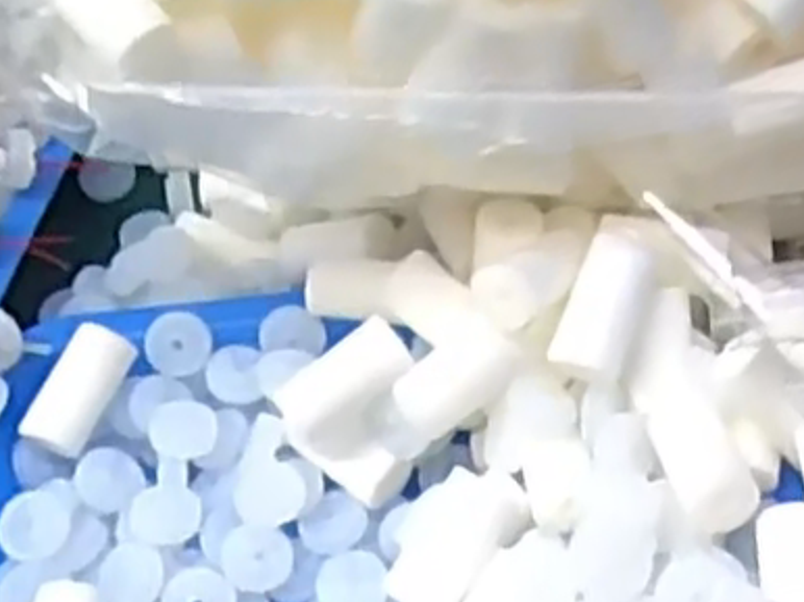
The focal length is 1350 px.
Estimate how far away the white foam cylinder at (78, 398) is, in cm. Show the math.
Edges: (113, 329), (45, 448)
Physical size: about 4.3 cm
Size in pixels = sqrt((113 - 45)^2 + (448 - 329)^2) = 137 px
Depth = focal length * physical size / size in pixels = 1350 * 4.3 / 137 = 42.4 cm
